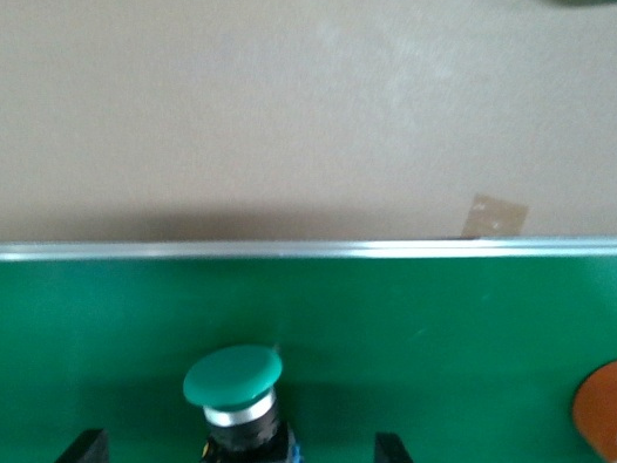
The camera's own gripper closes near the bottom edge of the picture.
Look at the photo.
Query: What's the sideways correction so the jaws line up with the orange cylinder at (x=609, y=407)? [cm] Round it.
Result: 14 centimeters to the right.
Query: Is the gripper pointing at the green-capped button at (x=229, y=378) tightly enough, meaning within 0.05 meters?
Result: Yes.
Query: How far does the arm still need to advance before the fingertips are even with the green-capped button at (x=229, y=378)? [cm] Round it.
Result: 2 centimeters.
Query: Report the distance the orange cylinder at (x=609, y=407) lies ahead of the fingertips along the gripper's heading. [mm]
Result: 13 millimeters.
